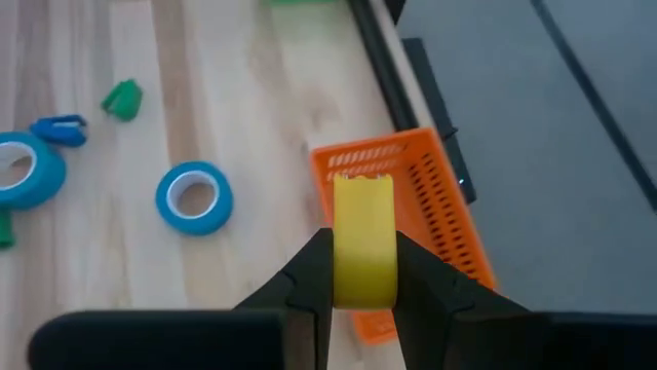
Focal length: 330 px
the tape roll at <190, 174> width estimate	0.065 m
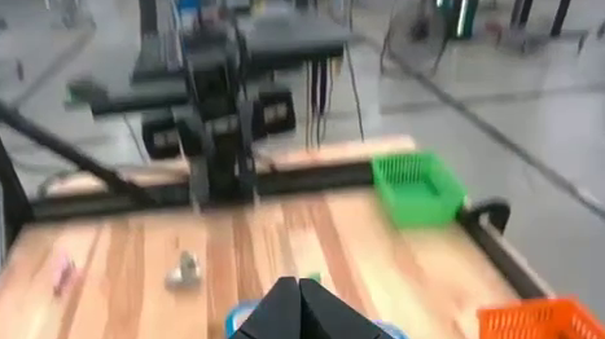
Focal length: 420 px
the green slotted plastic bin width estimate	0.128 m
